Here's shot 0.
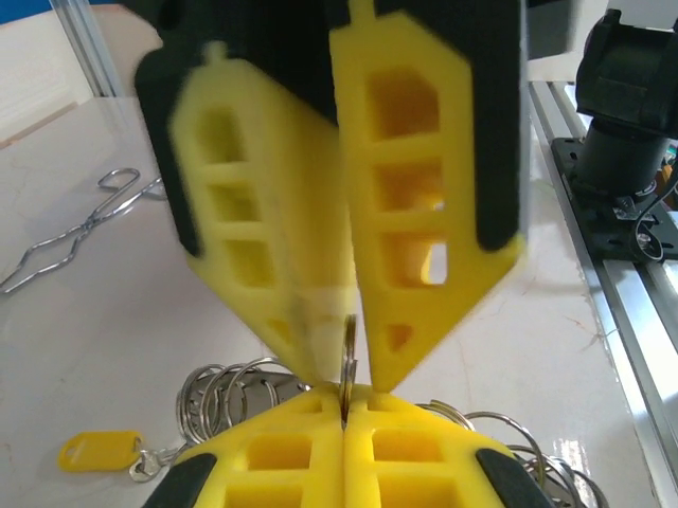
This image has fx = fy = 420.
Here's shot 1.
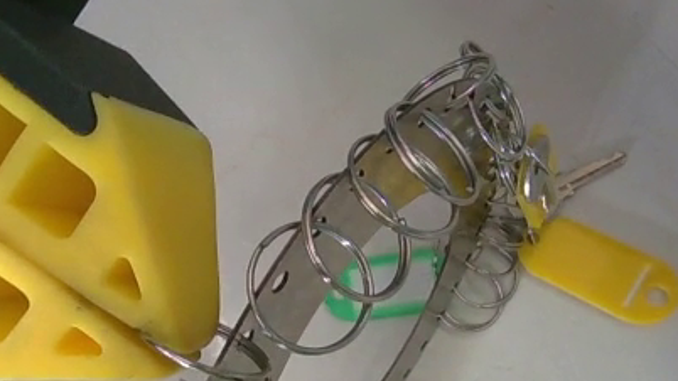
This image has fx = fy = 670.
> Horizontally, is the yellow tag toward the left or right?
right
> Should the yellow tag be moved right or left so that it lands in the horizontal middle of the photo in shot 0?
right
